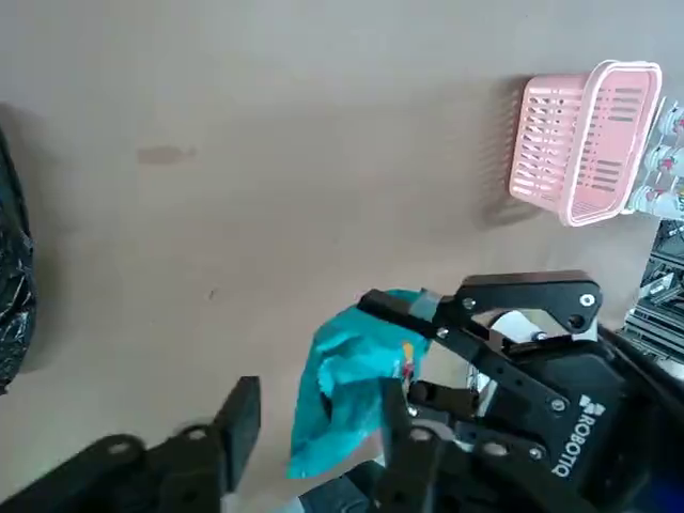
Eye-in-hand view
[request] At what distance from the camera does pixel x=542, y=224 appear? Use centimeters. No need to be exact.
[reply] 94 cm
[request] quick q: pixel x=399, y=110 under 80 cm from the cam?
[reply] yes
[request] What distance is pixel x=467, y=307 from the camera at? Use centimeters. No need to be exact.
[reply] 17 cm
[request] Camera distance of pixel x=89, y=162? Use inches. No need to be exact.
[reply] 18 in
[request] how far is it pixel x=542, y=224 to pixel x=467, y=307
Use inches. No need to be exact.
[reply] 34 in
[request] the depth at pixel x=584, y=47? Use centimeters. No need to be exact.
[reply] 80 cm
